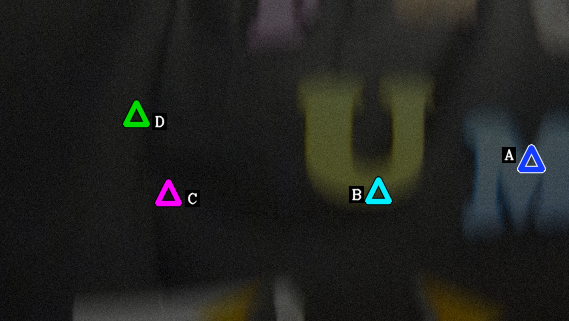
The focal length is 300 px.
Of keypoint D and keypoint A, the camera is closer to keypoint A.
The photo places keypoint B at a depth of 0.718 m.
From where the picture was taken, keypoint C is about 0.888 m away.
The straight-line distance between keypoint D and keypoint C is 0.298 m.
